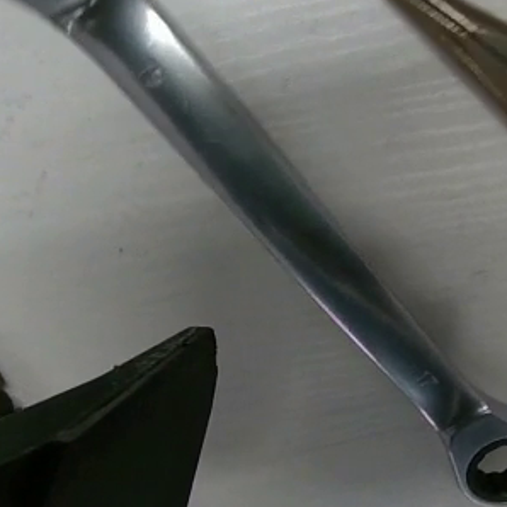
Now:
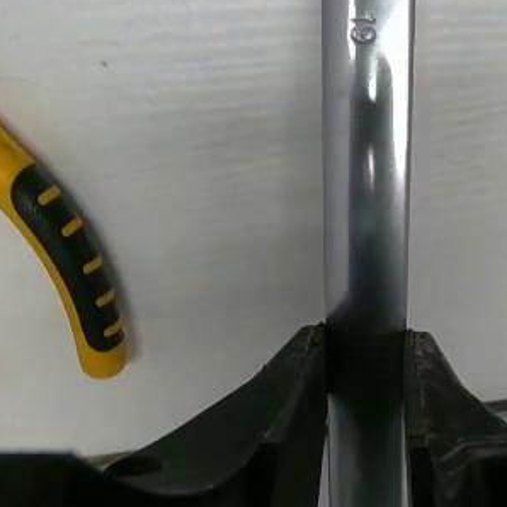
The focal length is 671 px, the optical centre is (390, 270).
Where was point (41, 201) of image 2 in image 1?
out of view
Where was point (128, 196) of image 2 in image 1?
[204, 502]
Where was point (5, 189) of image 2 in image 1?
out of view
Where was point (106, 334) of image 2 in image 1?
out of view
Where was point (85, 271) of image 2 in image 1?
out of view
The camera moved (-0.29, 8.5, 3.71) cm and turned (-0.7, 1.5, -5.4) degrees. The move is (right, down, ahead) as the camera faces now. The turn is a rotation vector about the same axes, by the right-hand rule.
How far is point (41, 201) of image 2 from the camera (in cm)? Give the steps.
Same point in image 1: out of view, so can't triangulate
Estimated depth ≈ 16.0 cm
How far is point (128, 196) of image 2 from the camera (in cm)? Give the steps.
Same point in image 1: (204, 502)
Lens distortion: small
Without the rotation = (204, 502) rotated by (0.7, -1.5, 5.4) degrees = (165, 475)
Parallax in y = 475 − 196 = 279 px
Pixels from centre = 475 − 270 = 205 px
Depth = (focal length × move down − pixels from centre × move ahead) / parallax = (671 × 8.5 − 205 × 3.71) / 279 = (5703.5 − 760.55) / 279 = 4942.95 / 279 = 17.7 cm
